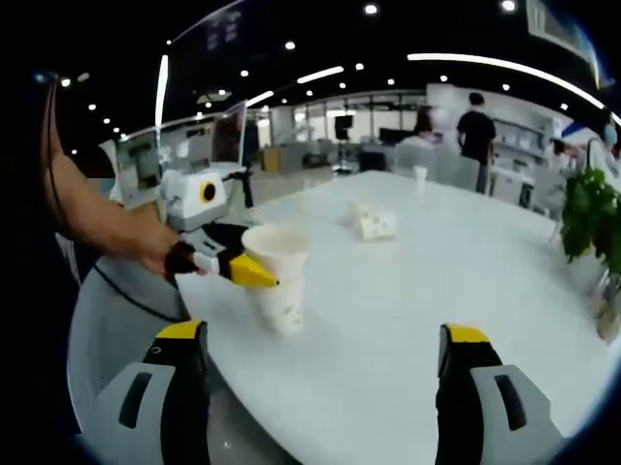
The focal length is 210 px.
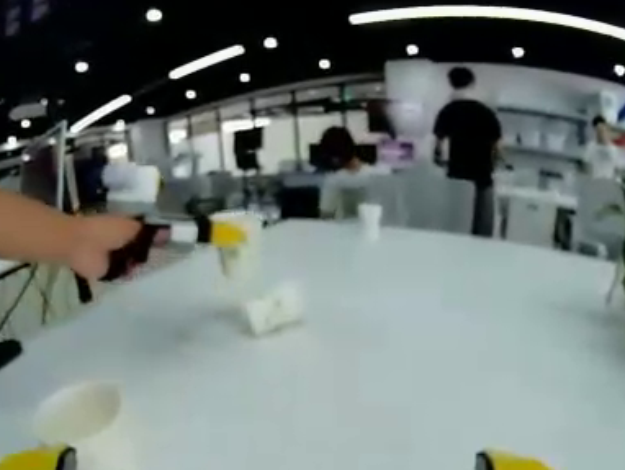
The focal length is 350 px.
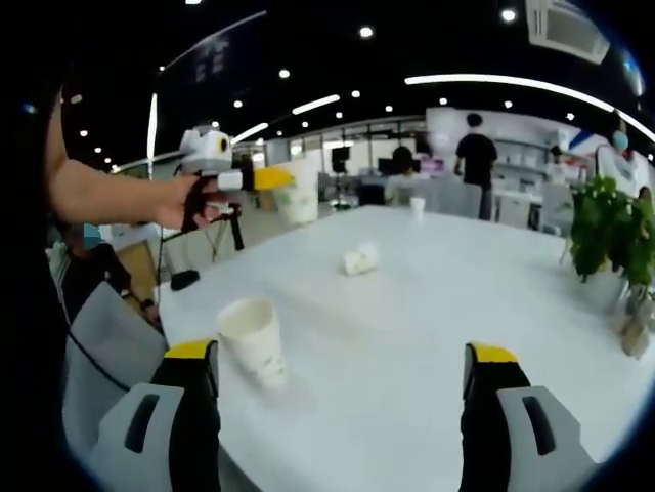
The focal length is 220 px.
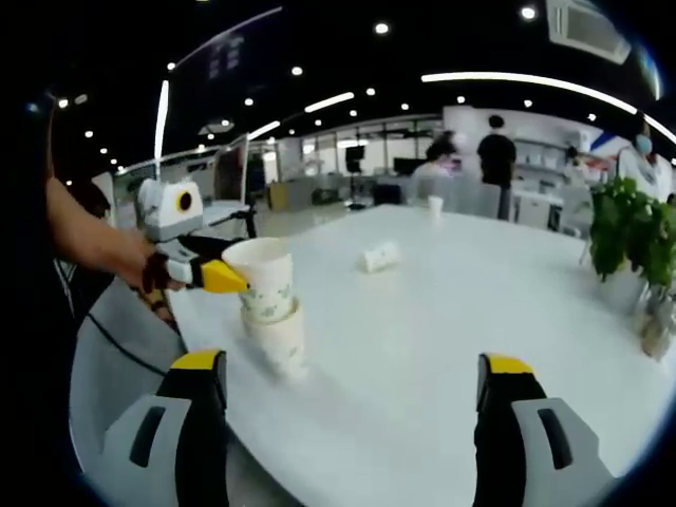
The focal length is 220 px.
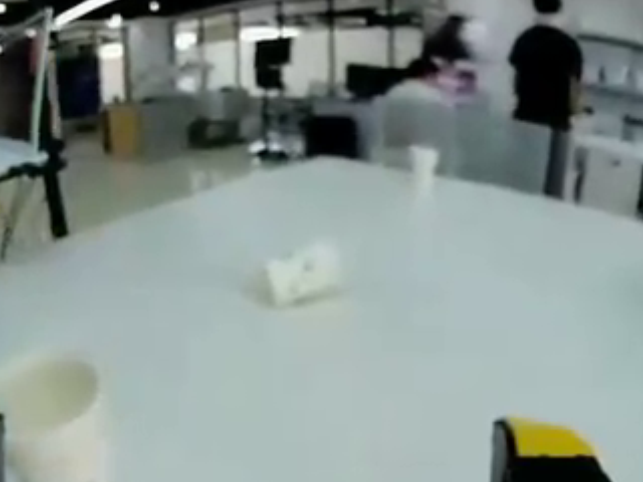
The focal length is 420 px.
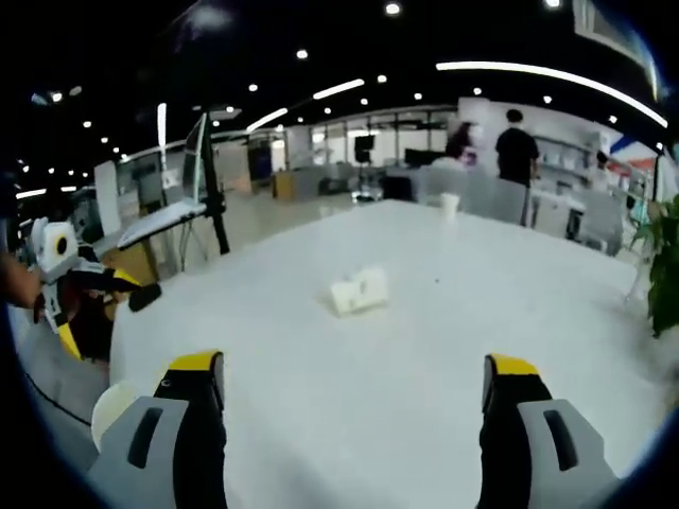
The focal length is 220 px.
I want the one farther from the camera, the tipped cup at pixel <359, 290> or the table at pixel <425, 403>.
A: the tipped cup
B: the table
A
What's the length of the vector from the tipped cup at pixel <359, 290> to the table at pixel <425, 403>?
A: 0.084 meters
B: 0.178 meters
B
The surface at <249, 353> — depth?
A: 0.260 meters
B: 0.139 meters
A
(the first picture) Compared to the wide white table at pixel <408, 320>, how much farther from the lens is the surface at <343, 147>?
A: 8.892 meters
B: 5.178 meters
B
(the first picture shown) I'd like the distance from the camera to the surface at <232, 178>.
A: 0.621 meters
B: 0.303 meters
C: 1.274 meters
A
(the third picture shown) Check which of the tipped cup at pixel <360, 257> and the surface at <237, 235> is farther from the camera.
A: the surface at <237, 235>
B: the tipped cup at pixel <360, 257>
A
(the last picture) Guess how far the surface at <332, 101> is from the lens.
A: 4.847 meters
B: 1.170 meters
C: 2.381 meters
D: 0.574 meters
A
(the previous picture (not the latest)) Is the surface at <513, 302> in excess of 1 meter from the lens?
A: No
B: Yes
A
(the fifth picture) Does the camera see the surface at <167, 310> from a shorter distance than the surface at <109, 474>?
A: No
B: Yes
A
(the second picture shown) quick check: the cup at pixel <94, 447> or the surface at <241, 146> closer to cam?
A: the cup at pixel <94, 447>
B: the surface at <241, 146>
A
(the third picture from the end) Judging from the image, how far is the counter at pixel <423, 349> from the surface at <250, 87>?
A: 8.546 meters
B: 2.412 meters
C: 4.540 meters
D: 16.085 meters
C
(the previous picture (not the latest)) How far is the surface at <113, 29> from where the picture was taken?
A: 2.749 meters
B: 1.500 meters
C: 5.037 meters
C
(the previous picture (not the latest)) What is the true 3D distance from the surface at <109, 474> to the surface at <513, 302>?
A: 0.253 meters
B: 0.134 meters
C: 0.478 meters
C
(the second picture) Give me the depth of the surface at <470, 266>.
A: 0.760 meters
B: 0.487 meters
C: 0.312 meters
A
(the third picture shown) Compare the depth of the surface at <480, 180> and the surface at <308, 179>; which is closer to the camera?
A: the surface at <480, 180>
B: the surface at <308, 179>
B
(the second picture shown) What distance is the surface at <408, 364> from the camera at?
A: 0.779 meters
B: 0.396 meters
B
